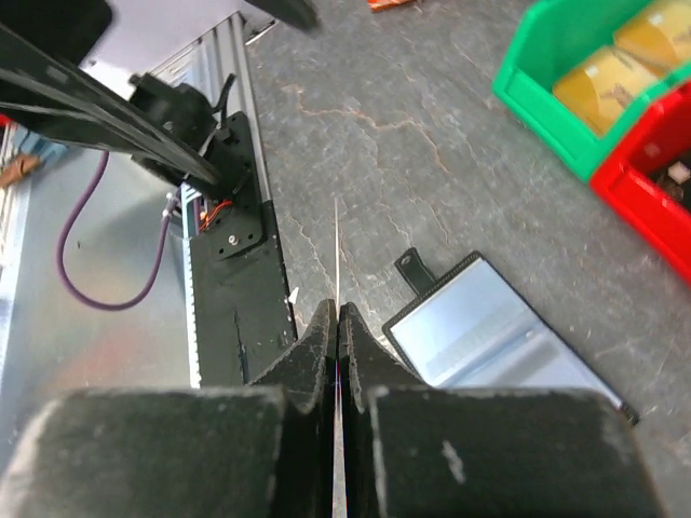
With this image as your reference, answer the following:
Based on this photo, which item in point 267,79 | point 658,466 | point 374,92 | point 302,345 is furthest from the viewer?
point 267,79

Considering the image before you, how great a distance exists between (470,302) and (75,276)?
0.54 meters

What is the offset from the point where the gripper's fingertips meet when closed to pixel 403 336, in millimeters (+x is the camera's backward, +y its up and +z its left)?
(-197, -44, -51)

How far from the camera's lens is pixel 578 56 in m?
0.35

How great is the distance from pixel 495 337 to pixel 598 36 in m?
0.26

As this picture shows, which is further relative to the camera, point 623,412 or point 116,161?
point 116,161

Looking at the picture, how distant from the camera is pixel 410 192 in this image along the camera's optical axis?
396mm

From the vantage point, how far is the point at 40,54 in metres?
0.12

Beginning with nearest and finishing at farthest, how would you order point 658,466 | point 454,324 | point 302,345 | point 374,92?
1. point 302,345
2. point 658,466
3. point 454,324
4. point 374,92

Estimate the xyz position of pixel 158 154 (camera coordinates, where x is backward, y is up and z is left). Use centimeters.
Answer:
(-15.6, 3.9, 6.9)

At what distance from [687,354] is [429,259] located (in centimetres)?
18.6

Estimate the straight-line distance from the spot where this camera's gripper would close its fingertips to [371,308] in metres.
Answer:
0.23

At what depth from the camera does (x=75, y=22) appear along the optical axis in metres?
0.16

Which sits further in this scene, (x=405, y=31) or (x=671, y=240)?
(x=405, y=31)

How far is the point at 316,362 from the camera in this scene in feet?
0.30

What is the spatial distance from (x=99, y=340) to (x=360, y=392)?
54.6cm

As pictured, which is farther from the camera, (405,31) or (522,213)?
(405,31)

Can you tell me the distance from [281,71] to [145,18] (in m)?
0.25

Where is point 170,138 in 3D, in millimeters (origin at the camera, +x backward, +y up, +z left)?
(-145, 42, 60)

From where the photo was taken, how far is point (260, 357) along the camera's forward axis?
407 millimetres

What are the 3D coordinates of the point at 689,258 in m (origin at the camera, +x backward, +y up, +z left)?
(-0.250, 0.001, -0.207)

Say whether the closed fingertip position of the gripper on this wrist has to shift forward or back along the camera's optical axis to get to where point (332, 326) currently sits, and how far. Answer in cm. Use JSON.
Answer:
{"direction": "back", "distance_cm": 3.3}

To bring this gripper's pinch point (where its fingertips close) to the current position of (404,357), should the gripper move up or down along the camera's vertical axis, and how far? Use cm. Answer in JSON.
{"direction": "down", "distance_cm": 6.1}

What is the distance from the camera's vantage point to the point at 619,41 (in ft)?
1.12

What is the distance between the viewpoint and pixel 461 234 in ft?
1.18

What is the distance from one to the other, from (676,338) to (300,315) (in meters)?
0.29

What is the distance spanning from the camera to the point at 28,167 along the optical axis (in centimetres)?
74.1
